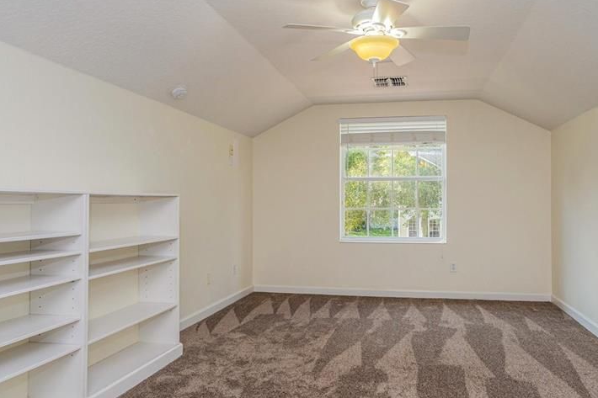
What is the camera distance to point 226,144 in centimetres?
494

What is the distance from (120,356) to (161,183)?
55.2 inches

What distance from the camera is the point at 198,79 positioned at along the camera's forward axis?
11.6 feet

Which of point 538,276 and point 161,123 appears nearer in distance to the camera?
point 161,123

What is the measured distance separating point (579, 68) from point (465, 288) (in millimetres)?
2882

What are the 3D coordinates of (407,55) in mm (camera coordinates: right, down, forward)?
(731, -961, 2745)

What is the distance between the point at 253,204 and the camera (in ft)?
18.6

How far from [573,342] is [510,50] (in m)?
2.50

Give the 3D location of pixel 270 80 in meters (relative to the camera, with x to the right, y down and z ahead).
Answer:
(-0.26, -1.16, 4.15)

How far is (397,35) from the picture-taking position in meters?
2.40

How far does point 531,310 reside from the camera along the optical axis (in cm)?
432

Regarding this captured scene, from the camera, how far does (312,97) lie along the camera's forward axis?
499cm

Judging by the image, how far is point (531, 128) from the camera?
4.75 m

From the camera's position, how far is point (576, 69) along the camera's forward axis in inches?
116

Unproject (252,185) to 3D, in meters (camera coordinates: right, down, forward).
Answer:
(-0.59, -0.18, 5.65)

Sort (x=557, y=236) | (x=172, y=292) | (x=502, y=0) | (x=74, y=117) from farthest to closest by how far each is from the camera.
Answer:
1. (x=557, y=236)
2. (x=172, y=292)
3. (x=74, y=117)
4. (x=502, y=0)

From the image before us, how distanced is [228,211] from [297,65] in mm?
1951

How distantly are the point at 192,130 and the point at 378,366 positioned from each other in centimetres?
276

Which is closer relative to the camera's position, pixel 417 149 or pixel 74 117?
pixel 74 117

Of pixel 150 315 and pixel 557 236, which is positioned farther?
pixel 557 236

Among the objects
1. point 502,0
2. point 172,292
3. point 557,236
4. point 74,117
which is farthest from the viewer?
point 557,236

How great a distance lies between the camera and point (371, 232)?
17.5 feet

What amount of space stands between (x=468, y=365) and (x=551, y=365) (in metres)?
0.61
